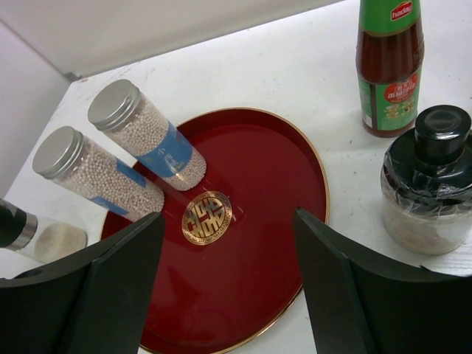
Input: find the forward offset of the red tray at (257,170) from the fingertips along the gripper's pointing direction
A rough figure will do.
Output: 16 centimeters
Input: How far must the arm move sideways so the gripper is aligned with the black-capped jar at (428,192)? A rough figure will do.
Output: 11 centimeters to the right
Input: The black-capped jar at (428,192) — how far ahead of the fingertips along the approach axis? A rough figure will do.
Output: 2 centimeters
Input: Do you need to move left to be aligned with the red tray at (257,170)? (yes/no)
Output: no
